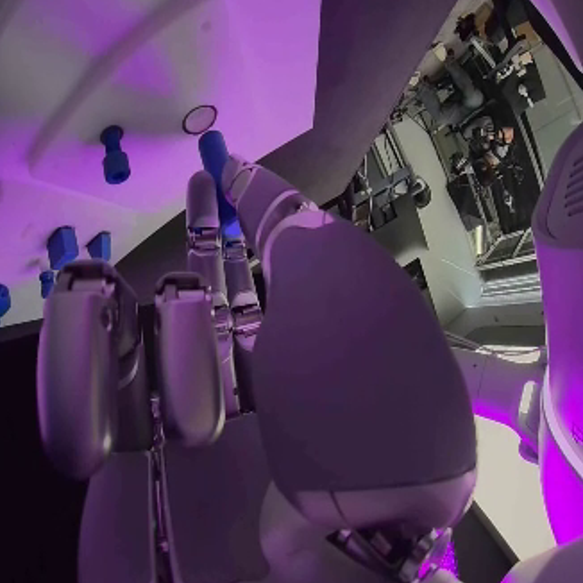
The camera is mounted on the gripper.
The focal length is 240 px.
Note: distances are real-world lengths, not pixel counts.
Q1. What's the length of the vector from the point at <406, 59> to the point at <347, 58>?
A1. Looks like 8.1 centimetres.

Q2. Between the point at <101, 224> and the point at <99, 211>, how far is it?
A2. ~1.7 centimetres

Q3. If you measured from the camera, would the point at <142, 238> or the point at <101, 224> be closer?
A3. It's the point at <101, 224>.

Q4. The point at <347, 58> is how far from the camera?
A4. Around 14.3 centimetres.

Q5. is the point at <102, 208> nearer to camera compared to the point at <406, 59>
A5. Yes.

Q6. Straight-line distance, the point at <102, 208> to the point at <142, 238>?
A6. I'd say 9.3 centimetres.

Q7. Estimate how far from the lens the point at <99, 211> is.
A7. Approximately 13.2 centimetres.

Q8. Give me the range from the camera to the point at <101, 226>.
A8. Looks like 14.5 centimetres.

